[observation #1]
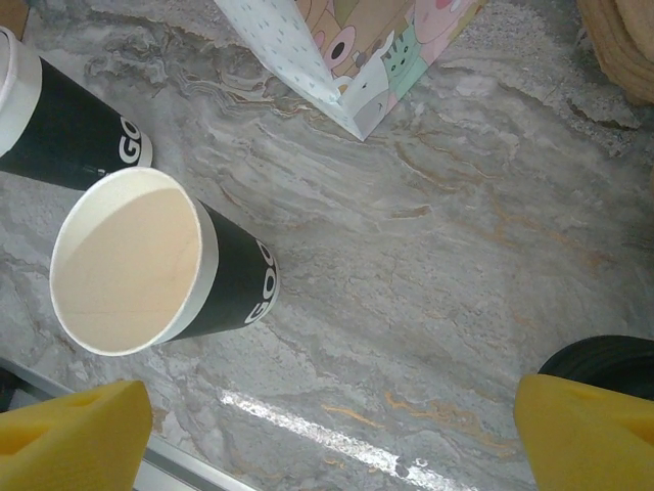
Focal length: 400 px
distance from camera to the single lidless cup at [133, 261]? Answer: 0.218 metres
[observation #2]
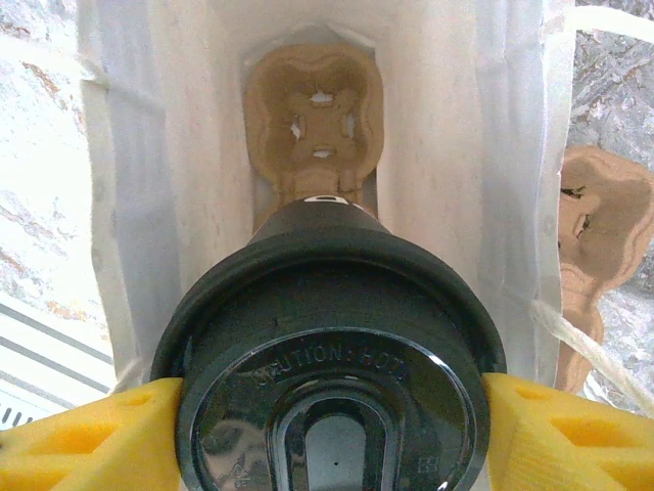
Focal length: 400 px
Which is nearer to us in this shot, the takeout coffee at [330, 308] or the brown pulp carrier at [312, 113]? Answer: the takeout coffee
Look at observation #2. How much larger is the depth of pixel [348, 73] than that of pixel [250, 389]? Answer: 0.223 metres
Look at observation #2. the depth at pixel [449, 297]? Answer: 0.090 metres
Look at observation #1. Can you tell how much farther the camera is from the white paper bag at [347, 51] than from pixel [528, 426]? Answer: 0.107 metres
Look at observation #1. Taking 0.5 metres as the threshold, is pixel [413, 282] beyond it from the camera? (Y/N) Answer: N
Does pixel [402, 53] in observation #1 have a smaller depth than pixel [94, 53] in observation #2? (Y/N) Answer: N
